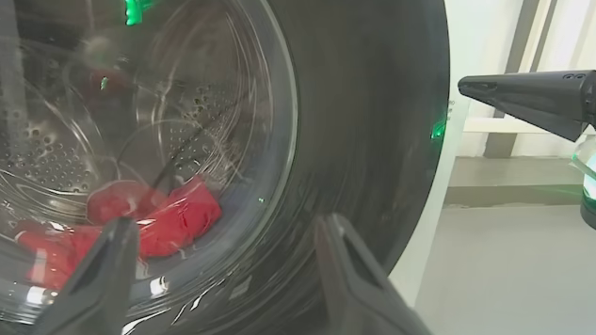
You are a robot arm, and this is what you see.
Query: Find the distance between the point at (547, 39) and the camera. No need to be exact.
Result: 166 centimeters
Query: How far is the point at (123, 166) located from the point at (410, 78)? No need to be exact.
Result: 23 centimeters
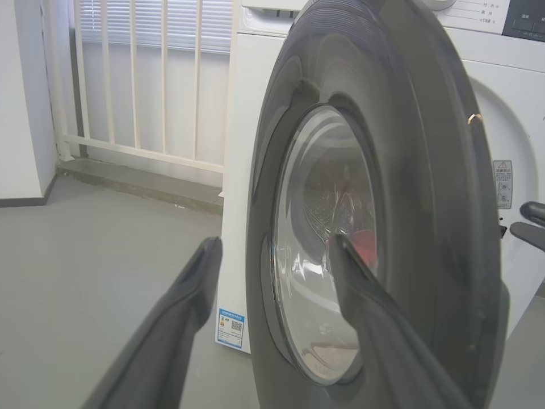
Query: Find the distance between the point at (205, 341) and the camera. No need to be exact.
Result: 72 centimeters
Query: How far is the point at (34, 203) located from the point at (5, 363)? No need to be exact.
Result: 107 centimeters
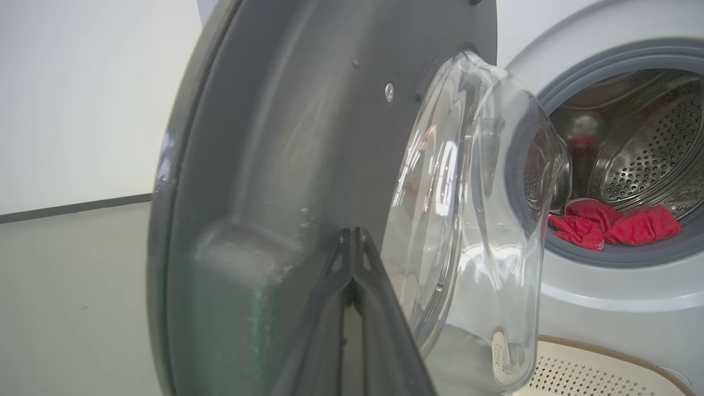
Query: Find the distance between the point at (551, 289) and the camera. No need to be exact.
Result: 50 centimeters
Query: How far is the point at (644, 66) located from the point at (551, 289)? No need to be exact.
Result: 38 centimeters
